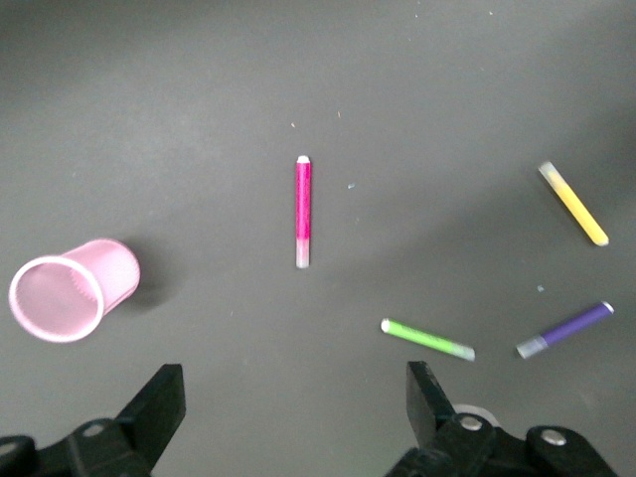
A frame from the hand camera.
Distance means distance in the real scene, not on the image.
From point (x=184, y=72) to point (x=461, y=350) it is 485 mm.
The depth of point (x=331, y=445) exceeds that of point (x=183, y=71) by 118 mm.
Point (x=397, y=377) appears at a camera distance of 527 mm.
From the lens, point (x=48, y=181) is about 450 mm away.
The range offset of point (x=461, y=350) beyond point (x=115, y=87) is 81 mm.
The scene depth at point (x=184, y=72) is 430 mm.
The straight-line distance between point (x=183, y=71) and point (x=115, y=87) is 79 mm.
